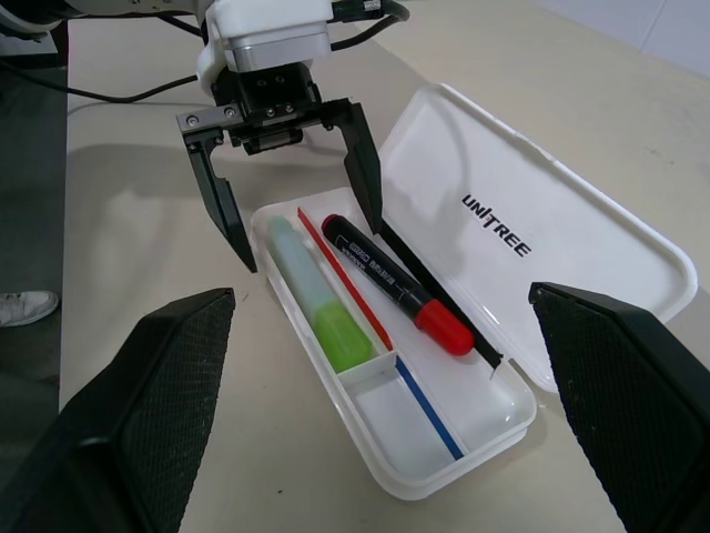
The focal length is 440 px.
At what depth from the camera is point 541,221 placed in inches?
9.98

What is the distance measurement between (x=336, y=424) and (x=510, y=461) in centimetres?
8.6

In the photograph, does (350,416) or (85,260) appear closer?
(350,416)

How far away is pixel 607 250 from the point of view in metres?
0.229

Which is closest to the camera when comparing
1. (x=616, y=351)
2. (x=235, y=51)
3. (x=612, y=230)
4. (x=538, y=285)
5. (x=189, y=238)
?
(x=616, y=351)

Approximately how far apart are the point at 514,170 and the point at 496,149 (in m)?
0.019

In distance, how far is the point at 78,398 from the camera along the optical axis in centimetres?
5.9

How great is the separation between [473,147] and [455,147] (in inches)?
0.52

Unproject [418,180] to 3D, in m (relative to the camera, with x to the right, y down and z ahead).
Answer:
(0.050, -0.061, 0.313)

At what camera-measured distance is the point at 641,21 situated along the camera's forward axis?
2.195 ft

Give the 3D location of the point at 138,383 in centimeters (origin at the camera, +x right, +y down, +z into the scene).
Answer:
(-2.9, 1.6, 6.0)

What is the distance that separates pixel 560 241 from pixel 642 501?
20.3 cm

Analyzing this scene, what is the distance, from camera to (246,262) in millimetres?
254

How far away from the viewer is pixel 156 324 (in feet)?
0.241

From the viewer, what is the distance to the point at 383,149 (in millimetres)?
333

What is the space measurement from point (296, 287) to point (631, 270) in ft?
0.598

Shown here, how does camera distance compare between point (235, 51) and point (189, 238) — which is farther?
point (189, 238)

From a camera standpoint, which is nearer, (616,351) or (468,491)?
(616,351)

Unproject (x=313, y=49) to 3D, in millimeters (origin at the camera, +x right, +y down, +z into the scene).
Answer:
(-15, -92, 185)

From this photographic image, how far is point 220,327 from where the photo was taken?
0.095 metres

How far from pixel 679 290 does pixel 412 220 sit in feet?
0.534

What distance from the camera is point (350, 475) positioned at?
0.657 ft

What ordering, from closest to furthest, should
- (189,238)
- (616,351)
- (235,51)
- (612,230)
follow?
1. (616,351)
2. (235,51)
3. (612,230)
4. (189,238)
